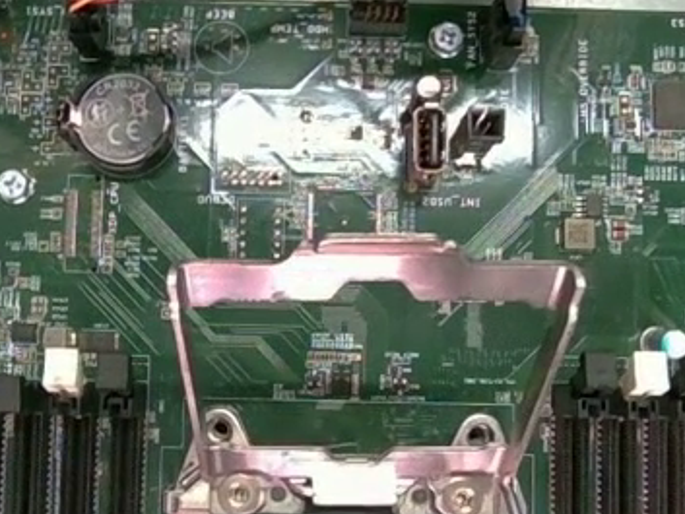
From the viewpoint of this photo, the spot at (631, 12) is 0.18 m away.
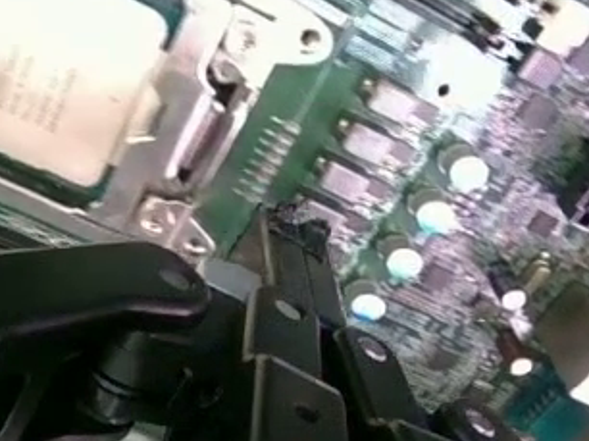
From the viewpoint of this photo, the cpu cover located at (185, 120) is 0.17 m away.
